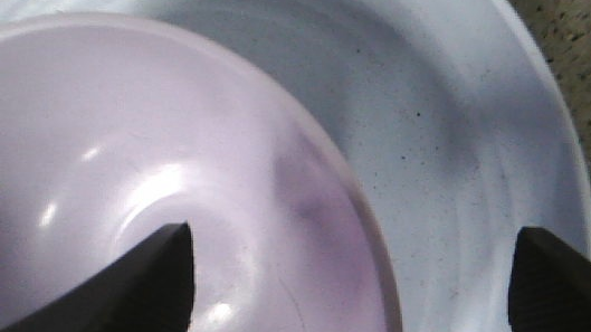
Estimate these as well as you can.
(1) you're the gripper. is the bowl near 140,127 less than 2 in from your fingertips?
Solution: No.
